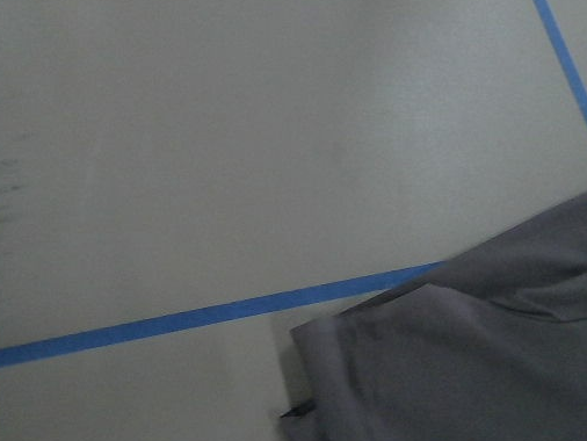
Hey, which is nearer the camera, the point at column 78, row 282 or the point at column 502, row 81?

the point at column 78, row 282

The point at column 58, row 382 and the point at column 502, row 81: distance?

32.9 centimeters

Let me know the depth of the point at column 15, row 53.

35.4 centimeters

Farther one, the point at column 26, row 405 or the point at column 124, row 124?

the point at column 124, row 124

If I'm looking through this camera, how far away is the point at column 58, row 382?

28.9 centimeters

